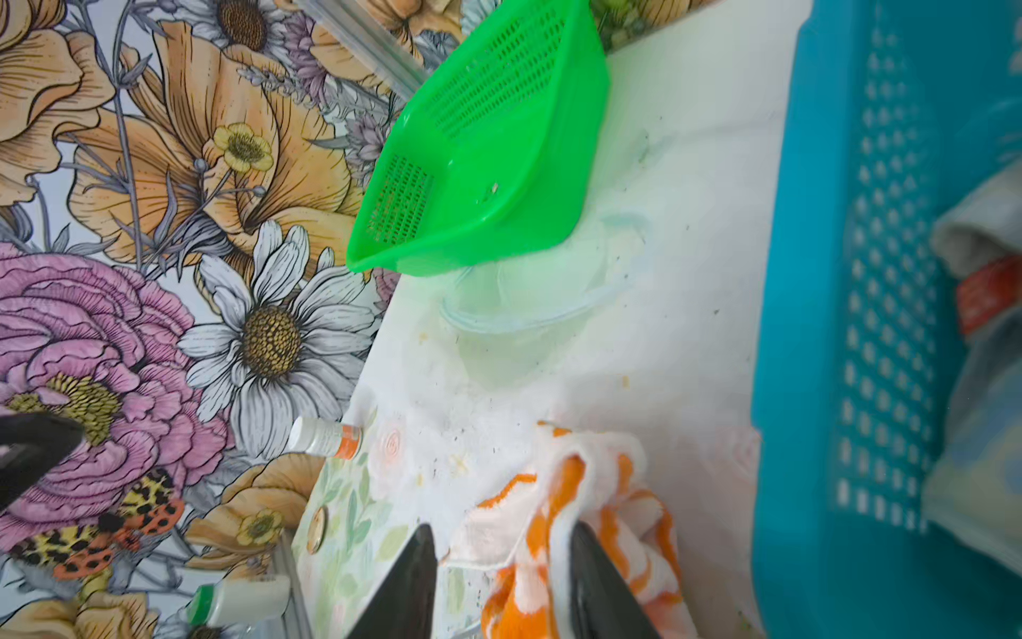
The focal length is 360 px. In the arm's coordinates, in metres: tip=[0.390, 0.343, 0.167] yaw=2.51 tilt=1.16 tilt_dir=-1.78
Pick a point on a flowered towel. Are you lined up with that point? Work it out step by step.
Flowered towel: pixel (551, 493)
Going straight down, the gripper lands at: (658, 547)
Offset right in the image ≈ -0.031 m
Offset up in the image ≈ 0.021 m
Image right, in the arm's axes = (cos(yaw), sin(yaw)) = (cos(2.51), sin(2.51)) = (-0.807, 0.590)
Image up, in the arm's axes = (-sin(yaw), cos(yaw)) = (-0.590, -0.807)
Move = offset right × image right + offset up × image up = -0.031 × (-0.807, 0.590) + 0.021 × (-0.590, -0.807) = (0.013, -0.035) m
Target = tip + move = (0.390, 0.343) + (0.013, -0.035) = (0.403, 0.308) m
Distance to move = √(0.013² + (-0.035)²) = 0.037 m
Lined up (within 0.02 m)? 0.037 ≥ 0.02, so no
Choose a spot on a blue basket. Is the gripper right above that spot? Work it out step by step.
Blue basket: pixel (906, 96)
Going straight down, the gripper lands at: (658, 547)
Offset right in the image ≈ 0.136 m
Offset up in the image ≈ 0.138 m
Image right, in the arm's axes = (cos(yaw), sin(yaw)) = (cos(2.51), sin(2.51)) = (-0.807, 0.590)
Image up, in the arm's axes = (-sin(yaw), cos(yaw)) = (-0.590, -0.807)
Move = offset right × image right + offset up × image up = 0.136 × (-0.807, 0.590) + 0.138 × (-0.590, -0.807) = (-0.191, -0.031) m
Target = tip + move = (0.390, 0.343) + (-0.191, -0.031) = (0.199, 0.312) m
Distance to move = √((-0.191)² + (-0.031)²) = 0.193 m
Lined up (within 0.02 m)? 0.193 ≥ 0.02, so no
